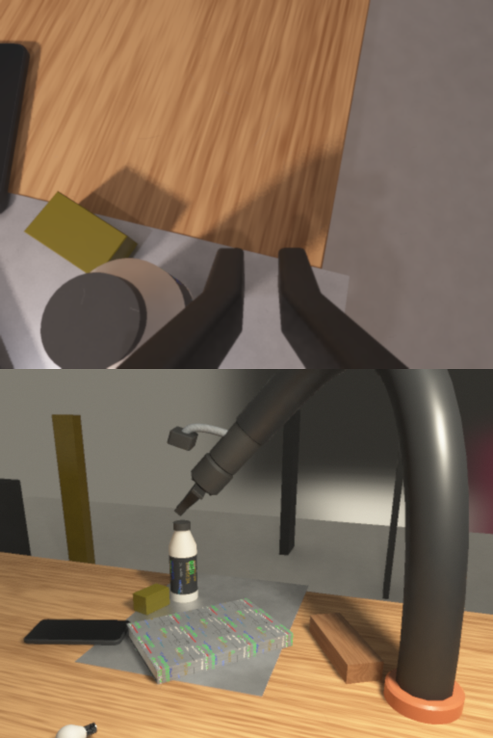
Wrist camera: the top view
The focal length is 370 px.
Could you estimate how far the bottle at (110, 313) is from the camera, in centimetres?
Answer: ~11.5cm
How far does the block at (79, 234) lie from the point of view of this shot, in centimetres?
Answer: ~22.8cm
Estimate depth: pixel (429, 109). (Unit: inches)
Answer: ~54.6in
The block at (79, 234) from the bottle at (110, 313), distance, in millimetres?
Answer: ~129mm
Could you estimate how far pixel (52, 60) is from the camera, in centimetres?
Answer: ~30.4cm
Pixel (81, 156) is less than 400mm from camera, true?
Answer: Yes
